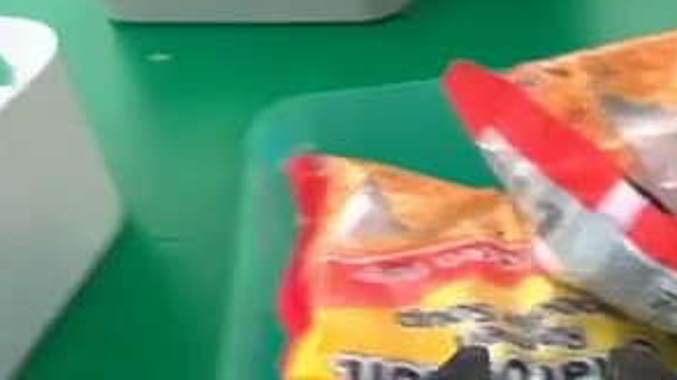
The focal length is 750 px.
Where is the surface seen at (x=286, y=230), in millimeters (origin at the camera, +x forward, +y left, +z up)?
(242, 15, -13)

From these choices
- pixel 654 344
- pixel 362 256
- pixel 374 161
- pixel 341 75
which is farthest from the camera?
pixel 341 75

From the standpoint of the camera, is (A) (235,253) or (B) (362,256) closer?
(B) (362,256)

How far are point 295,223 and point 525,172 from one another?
0.301ft

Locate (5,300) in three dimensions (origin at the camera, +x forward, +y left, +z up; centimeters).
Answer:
(28.4, 11.3, -3.9)

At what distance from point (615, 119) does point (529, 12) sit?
22.9 cm

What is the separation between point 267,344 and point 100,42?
0.29 meters

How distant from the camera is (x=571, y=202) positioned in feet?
0.56

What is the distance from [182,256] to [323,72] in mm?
125

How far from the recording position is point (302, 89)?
1.262 ft

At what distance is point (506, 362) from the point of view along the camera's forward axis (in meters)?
0.19

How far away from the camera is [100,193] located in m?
0.33

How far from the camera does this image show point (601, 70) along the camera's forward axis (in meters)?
0.19

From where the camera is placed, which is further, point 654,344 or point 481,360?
point 654,344

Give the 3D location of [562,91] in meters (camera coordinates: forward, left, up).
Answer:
(0.188, -0.057, 0.025)

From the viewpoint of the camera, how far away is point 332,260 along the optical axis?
22.0 cm

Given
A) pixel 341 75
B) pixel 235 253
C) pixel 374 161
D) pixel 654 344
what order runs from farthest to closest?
pixel 341 75 → pixel 235 253 → pixel 374 161 → pixel 654 344

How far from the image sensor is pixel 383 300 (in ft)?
0.69

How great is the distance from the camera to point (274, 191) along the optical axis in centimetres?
25.1

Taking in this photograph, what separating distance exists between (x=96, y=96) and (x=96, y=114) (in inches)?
0.63

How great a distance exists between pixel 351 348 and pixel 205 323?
0.11 meters

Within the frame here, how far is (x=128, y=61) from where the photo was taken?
0.43 m

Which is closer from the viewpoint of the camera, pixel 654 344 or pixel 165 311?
pixel 654 344
